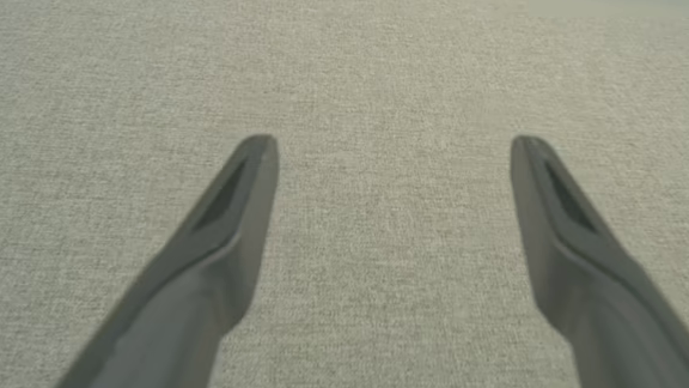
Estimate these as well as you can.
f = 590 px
The distance from the camera to pixel (89, 313) is 7.9 in.
Pixel (650, 85) sits 13.2 in from the camera.
Of pixel (177, 6) and pixel (577, 138), the more distant from the viewpoint is pixel (177, 6).
The distance from the camera to pixel (565, 95) is 12.5 in.
From the lens, pixel (535, 370) is about 7.9 in away.
In this image, the depth of pixel (488, 35) is roughly 14.4 in.
